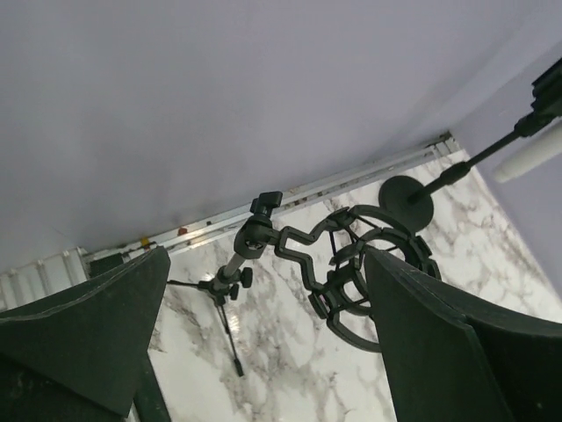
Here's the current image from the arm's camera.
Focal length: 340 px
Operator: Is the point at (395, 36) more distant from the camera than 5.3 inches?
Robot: Yep.
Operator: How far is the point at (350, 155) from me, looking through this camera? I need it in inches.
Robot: The depth is 23.1 inches.
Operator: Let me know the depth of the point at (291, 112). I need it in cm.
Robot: Somewhere near 35.3 centimeters.
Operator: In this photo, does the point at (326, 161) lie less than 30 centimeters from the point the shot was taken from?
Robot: Nope.
